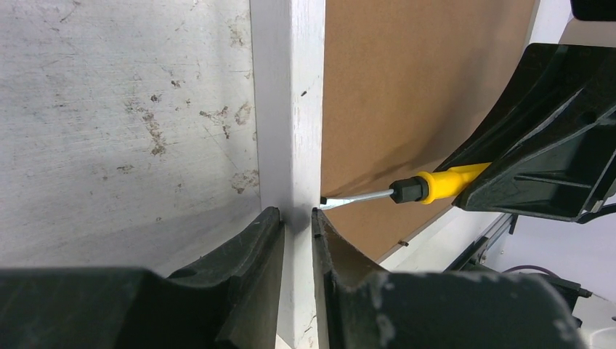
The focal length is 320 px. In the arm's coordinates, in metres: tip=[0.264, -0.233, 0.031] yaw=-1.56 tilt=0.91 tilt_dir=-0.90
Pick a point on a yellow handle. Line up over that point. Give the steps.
Yellow handle: pixel (447, 182)
Spot straight below the gripper: (295, 214)
Error right in the picture ≈ 0.091 m
Error up in the picture ≈ 0.000 m
Picture right, in the arm's axes = (cos(yaw), sin(yaw)) = (cos(-1.56), sin(-1.56)) = (0.011, -1.000)
Picture up, in the arm's axes = (-sin(yaw), cos(yaw)) = (1.000, 0.011)
Move = error right × picture right + error up × picture up = 0.091 × (0.011, -1.000) + 0.000 × (1.000, 0.011) = (0.001, -0.091) m
Goal = tip + move = (0.264, -0.233) + (0.001, -0.091) = (0.265, -0.324) m
Length of the move = √(0.001² + (-0.091)²) = 0.091 m
Lined up to begin with (within 0.02 m)? 0.091 ≥ 0.02, so no
